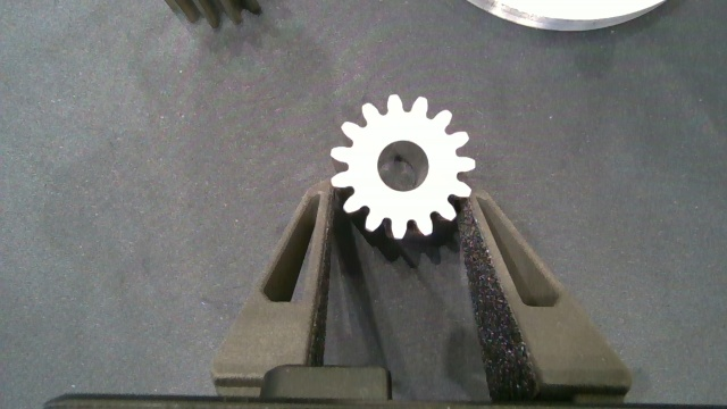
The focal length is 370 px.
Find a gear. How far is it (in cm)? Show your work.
Position in the image: (400, 128)
Endpoints: (393, 235), (408, 111)
Size in pixels = sqrt((408 - 393)^2 + (235 - 111)^2) = 125 px
True size ≈ 3.7 cm
Depth = focal length * true size / size in pixels = 370 * 3.7 / 125 = 11.0 cm
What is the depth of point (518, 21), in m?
0.135
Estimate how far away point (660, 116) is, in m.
0.138
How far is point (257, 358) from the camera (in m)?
0.067
